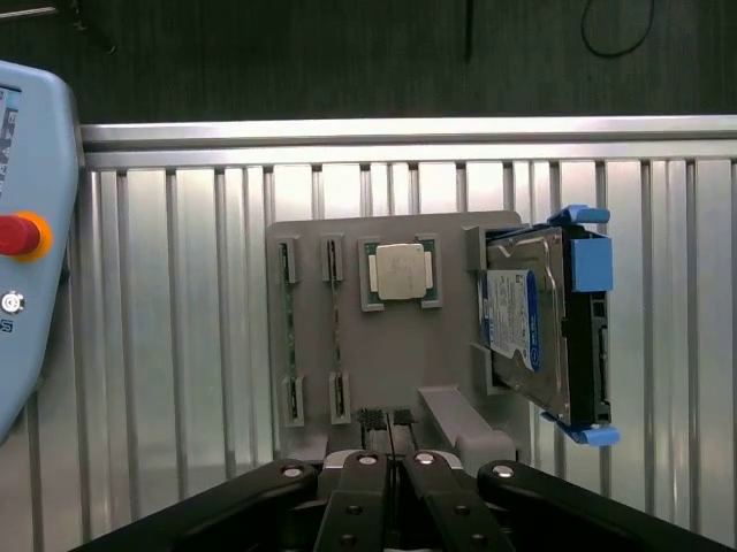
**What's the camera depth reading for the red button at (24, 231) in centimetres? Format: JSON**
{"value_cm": 31.4}

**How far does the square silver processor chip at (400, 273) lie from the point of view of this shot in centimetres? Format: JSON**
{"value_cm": 35.6}

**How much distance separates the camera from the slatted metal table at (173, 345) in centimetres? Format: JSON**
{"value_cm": 37.1}

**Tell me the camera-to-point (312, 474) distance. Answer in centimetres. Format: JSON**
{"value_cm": 10.0}

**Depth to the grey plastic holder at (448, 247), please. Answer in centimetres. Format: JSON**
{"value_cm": 37.1}

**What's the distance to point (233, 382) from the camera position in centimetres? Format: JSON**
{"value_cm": 37.4}

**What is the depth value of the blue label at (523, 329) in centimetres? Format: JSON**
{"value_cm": 27.7}

